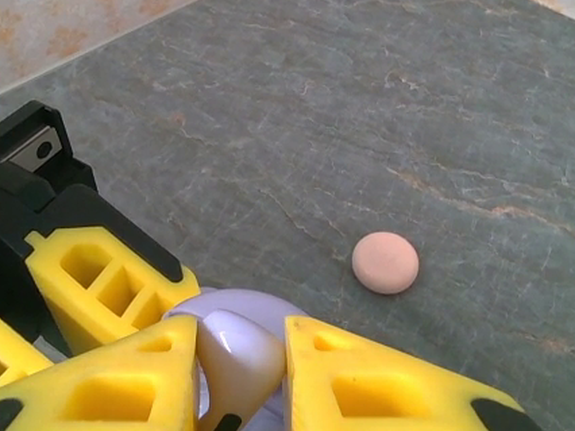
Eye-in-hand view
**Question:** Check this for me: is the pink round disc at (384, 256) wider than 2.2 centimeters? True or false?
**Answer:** true

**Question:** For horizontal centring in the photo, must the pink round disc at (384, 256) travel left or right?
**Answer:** left

